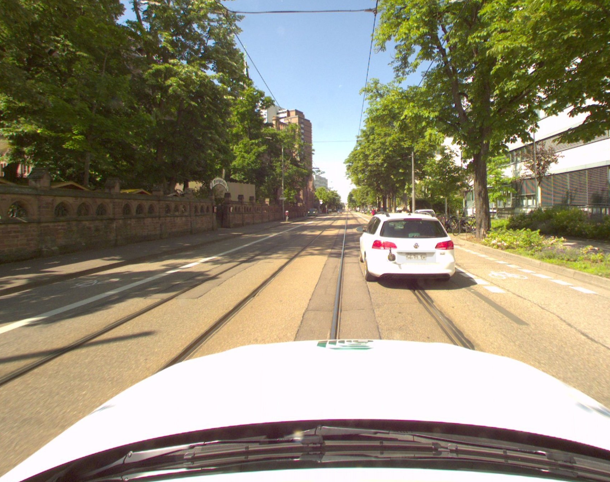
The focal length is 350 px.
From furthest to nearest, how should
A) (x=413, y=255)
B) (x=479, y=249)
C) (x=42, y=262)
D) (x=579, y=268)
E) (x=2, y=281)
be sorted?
(x=479, y=249), (x=42, y=262), (x=2, y=281), (x=579, y=268), (x=413, y=255)

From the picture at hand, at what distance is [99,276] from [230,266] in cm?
341

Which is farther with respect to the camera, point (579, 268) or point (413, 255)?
point (579, 268)

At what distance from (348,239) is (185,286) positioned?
10694 millimetres

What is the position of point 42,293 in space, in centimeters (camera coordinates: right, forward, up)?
(-538, 795, -102)

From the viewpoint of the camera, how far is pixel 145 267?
442 inches

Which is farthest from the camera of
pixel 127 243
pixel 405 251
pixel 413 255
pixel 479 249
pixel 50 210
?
pixel 127 243

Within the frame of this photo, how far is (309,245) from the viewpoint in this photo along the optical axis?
49.9 feet

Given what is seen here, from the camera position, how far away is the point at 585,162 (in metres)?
21.7

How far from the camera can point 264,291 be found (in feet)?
22.5

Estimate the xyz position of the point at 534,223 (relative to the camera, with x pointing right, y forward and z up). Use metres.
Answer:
(12.60, 17.80, 0.91)

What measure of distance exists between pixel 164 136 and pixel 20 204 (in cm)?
1280

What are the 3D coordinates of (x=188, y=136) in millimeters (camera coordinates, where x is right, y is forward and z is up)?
(-7795, 23828, 7014)

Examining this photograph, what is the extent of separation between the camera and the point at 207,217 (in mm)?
24948

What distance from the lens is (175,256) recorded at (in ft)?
45.7

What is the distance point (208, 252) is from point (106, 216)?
4528 mm

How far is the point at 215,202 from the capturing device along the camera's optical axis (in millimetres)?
26211

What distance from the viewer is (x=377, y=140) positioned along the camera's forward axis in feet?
112

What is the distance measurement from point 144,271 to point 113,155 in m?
15.0

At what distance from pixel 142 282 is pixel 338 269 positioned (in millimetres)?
4583

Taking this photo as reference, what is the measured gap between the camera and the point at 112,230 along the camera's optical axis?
50.4 feet

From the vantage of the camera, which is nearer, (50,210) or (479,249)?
(50,210)
